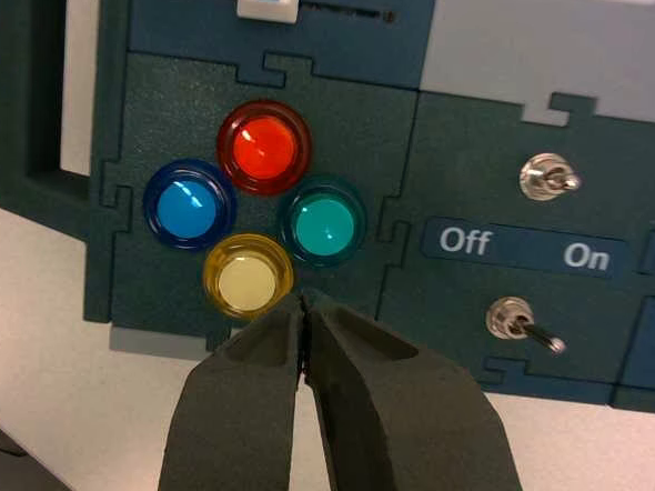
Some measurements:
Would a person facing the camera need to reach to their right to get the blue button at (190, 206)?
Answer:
yes
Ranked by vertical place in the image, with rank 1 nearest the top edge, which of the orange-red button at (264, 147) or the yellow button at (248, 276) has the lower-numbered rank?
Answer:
the orange-red button
